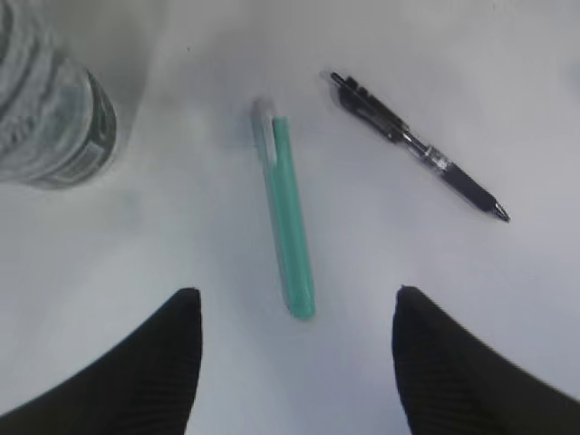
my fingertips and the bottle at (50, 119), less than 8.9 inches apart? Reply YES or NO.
YES

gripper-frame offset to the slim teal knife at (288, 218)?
left: 0.2 inches, down: 1.1 inches and forward: 5.3 inches

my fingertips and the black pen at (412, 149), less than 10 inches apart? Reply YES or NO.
YES

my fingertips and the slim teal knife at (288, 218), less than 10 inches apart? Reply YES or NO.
YES

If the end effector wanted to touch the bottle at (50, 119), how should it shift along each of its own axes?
left: 2.9 inches, up: 1.9 inches and forward: 1.3 inches

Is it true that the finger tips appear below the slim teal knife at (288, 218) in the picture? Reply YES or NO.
YES

